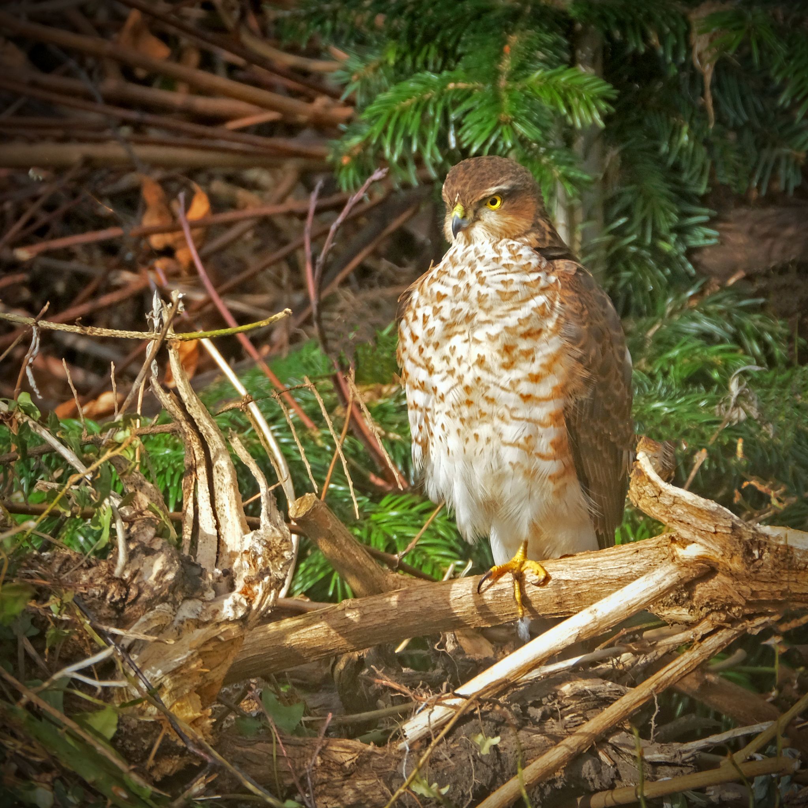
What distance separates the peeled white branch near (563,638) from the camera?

0.849 m

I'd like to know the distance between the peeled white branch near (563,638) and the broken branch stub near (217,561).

0.224 m

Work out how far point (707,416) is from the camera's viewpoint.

1.087 m

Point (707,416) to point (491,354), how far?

0.221 m

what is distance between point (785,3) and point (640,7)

0.127 m

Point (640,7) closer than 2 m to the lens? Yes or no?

Yes

